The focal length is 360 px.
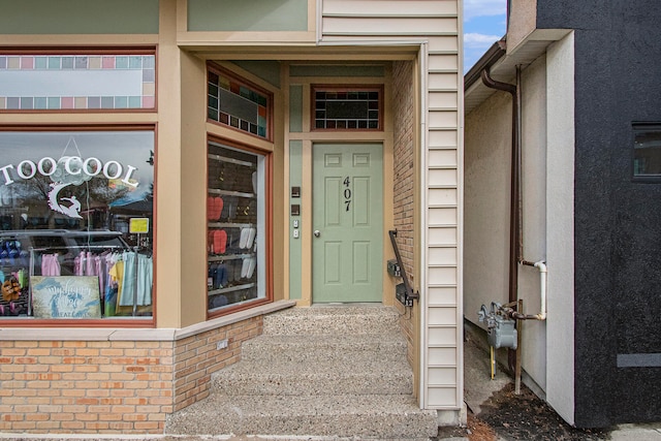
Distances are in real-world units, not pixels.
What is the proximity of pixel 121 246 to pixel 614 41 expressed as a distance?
4.33 metres

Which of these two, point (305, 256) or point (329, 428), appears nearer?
point (329, 428)

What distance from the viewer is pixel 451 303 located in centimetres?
288

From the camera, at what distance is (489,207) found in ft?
14.2

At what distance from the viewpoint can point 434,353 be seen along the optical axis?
289cm

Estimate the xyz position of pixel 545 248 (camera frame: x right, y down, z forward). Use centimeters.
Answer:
(192, 25, 319)

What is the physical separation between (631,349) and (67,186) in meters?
4.80

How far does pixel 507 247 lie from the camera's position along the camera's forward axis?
12.7 ft

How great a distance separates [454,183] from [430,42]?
46.3 inches

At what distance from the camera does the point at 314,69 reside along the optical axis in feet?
13.3

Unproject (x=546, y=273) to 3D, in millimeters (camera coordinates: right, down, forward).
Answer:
(1876, 457, 3094)

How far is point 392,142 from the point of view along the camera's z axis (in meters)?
4.00

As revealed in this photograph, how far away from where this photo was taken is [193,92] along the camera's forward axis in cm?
304

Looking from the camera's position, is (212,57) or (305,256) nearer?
(212,57)

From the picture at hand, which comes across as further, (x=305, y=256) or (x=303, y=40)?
(x=305, y=256)

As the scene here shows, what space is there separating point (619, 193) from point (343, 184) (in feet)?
8.17

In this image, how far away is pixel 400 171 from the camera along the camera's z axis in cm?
367

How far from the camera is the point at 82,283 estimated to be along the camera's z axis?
9.81 ft

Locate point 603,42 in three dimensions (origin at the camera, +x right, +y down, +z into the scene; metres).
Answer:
(2.15, -1.40, 2.80)

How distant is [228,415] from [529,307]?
9.36 feet

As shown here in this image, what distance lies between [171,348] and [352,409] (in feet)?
4.94
